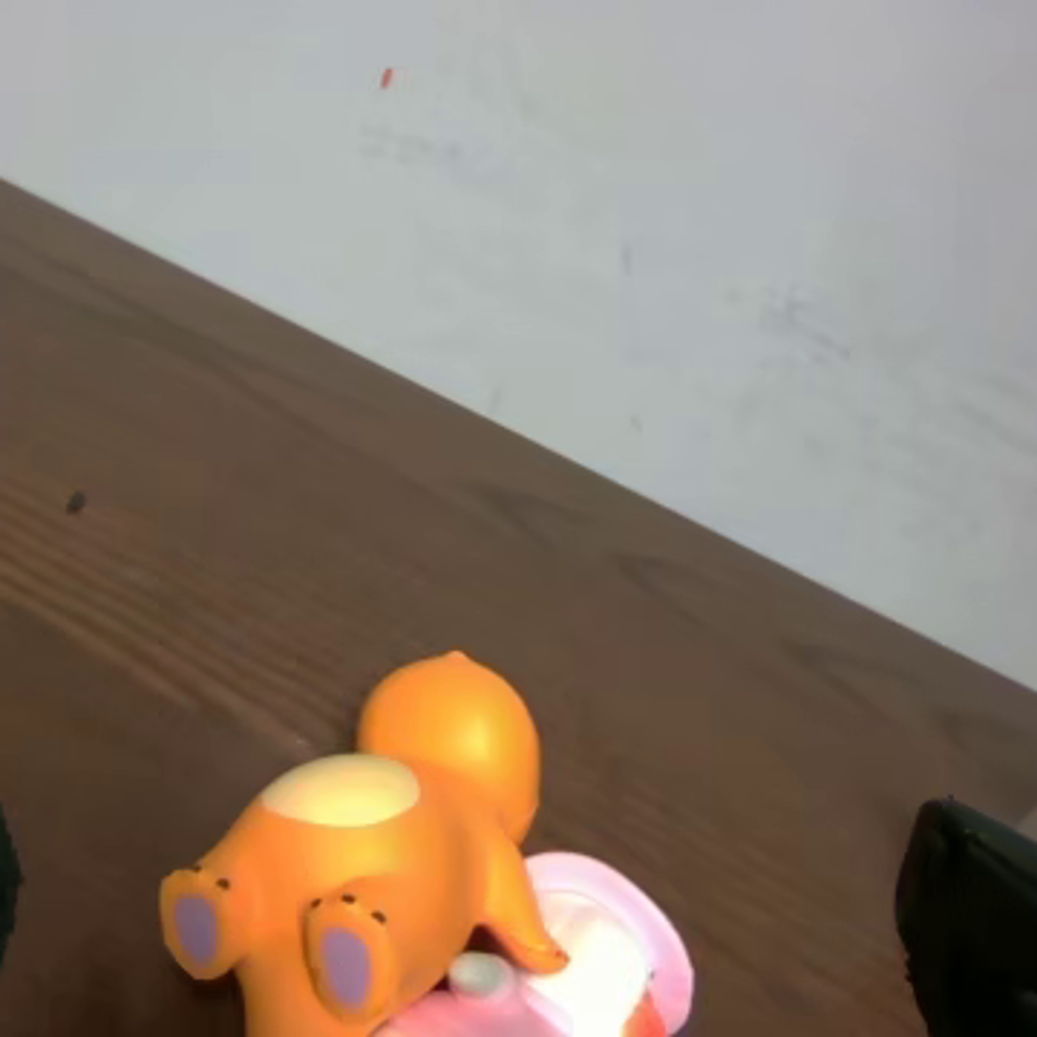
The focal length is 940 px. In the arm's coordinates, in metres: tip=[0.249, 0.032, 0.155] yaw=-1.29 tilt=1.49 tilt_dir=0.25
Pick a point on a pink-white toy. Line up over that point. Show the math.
Pink-white toy: pixel (617, 995)
Going straight down, the gripper lands: below the image
Offset right in the image ≈ 0.099 m
Offset up in the image ≈ 0.077 m
Image right, in the arm's axes = (cos(yaw), sin(yaw)) = (cos(-1.29), sin(-1.29)) = (0.277, -0.961)
Image up, in the arm's axes = (-sin(yaw), cos(yaw)) = (0.961, 0.277)
Move = offset right × image right + offset up × image up = 0.099 × (0.277, -0.961) + 0.077 × (0.961, 0.277) = (0.101, -0.074) m
Goal = tip + move = (0.249, 0.032) + (0.101, -0.074) = (0.350, -0.042) m
Length of the move = √(0.101² + (-0.074)²) = 0.125 m
Lined up before moving (within 0.02 m)? 0.125 ≥ 0.02, so no
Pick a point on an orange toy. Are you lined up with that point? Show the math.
Orange toy: pixel (355, 877)
Going straight down, the gripper lands: below the image
Offset right in the image ≈ 0.022 m
Offset up in the image ≈ 0.075 m
Image right, in the arm's axes = (cos(yaw), sin(yaw)) = (cos(-1.29), sin(-1.29)) = (0.277, -0.961)
Image up, in the arm's axes = (-sin(yaw), cos(yaw)) = (0.961, 0.277)
Move = offset right × image right + offset up × image up = 0.022 × (0.277, -0.961) + 0.075 × (0.961, 0.277) = (0.078, 0.000) m
Goal = tip + move = (0.249, 0.032) + (0.078, 0.000) = (0.327, 0.032) m
Length of the move = √(0.078² + 0.000²) = 0.078 m
Lined up (within 0.02 m)? 0.078 ≥ 0.02, so no
